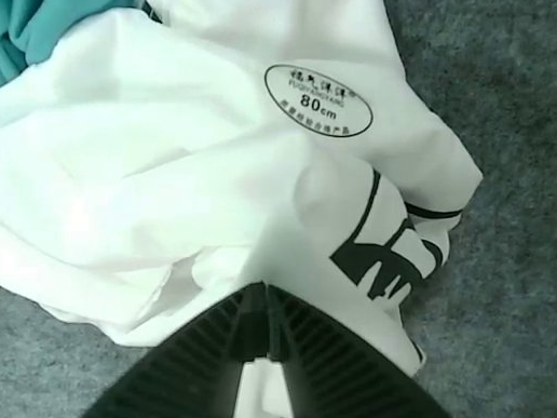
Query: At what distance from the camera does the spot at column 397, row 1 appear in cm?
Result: 17.7 cm
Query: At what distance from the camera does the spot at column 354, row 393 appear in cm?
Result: 8.8 cm
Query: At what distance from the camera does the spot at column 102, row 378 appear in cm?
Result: 22.0 cm
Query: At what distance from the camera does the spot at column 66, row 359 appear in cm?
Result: 21.9 cm
